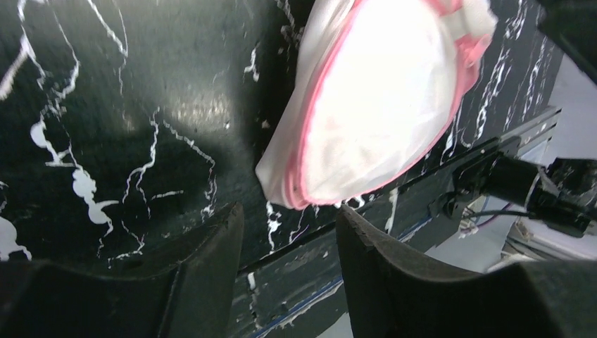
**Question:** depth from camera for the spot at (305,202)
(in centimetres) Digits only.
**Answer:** 18.9

